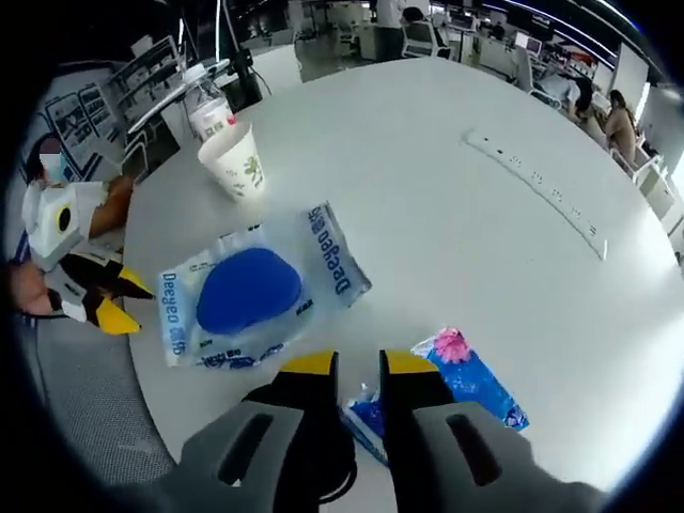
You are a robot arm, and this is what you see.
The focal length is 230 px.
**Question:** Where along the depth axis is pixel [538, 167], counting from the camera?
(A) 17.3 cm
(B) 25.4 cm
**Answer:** B

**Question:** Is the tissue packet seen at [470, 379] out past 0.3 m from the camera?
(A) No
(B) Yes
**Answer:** A

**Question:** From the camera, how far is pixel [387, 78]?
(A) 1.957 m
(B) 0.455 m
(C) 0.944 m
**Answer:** B

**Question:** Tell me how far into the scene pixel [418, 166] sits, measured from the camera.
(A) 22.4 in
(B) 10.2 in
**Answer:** B

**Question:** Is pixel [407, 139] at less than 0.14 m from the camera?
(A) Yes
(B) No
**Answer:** B

